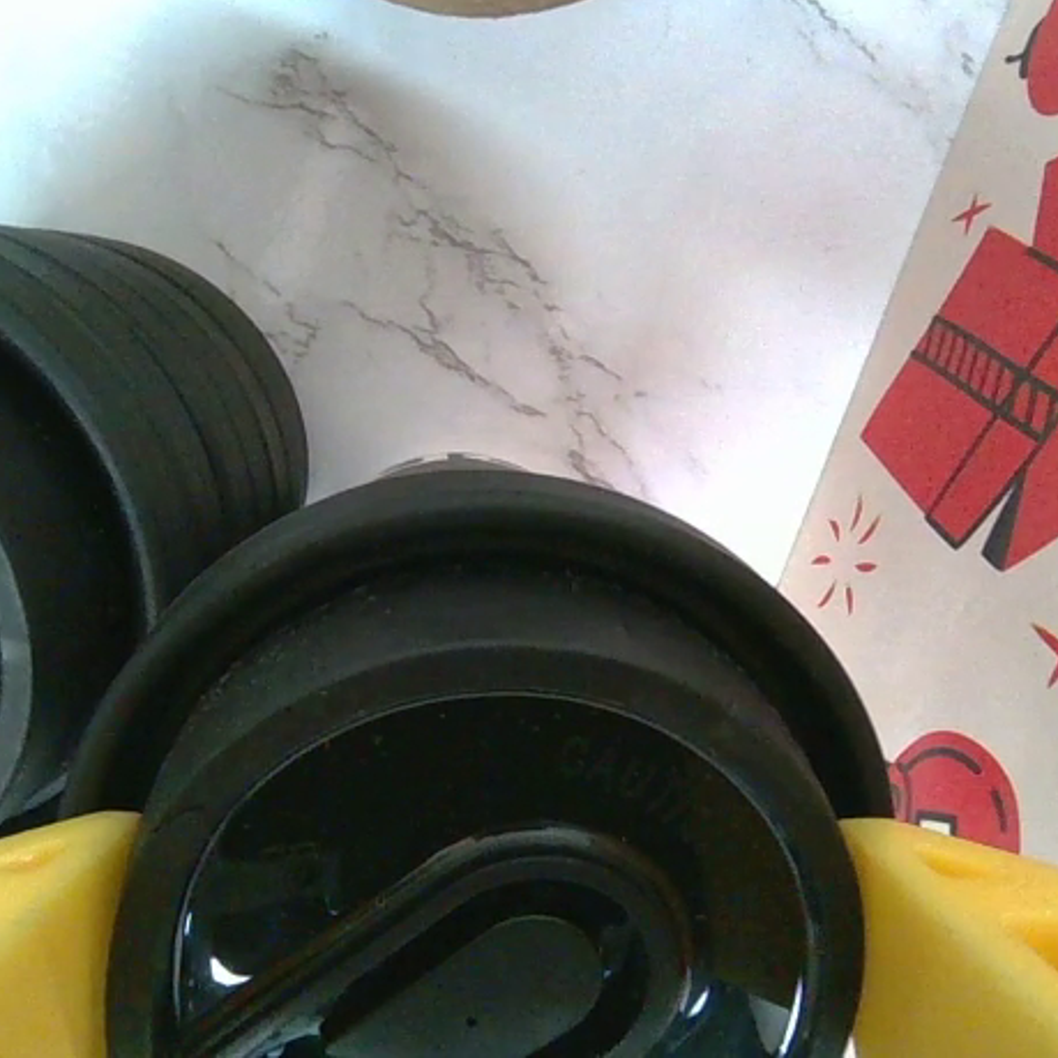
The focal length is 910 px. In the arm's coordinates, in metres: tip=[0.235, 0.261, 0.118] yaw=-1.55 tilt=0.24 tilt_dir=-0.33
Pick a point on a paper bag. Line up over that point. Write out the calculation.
Paper bag: pixel (1003, 563)
Spot straight below the gripper: (489, 862)
Offset right in the picture ≈ 0.085 m
Offset up in the picture ≈ 0.017 m
Picture right, in the arm's axes = (cos(yaw), sin(yaw)) = (cos(-1.55), sin(-1.55)) = (0.021, -1.000)
Picture up, in the arm's axes = (-sin(yaw), cos(yaw)) = (1.000, 0.021)
Move = offset right × picture right + offset up × picture up = 0.085 × (0.021, -1.000) + 0.017 × (1.000, 0.021) = (0.019, -0.085) m
Target = tip + move = (0.235, 0.261) + (0.019, -0.085) = (0.254, 0.176) m
Length of the move = √(0.019² + (-0.085)²) = 0.087 m
Already lined up (within 0.02 m)? 0.087 ≥ 0.02, so no
